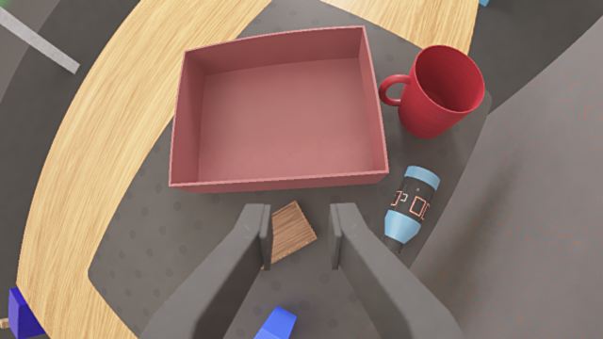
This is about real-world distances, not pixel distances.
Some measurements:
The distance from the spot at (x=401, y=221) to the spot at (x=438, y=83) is 20.9 cm.
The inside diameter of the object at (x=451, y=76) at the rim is 8.9 cm.
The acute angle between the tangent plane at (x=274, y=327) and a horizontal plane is 90 deg.
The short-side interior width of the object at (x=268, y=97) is 19.7 cm.
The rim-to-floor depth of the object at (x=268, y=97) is 7.5 cm.
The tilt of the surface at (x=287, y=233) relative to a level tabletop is 0 deg.
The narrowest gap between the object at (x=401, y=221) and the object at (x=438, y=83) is 5.2 cm.
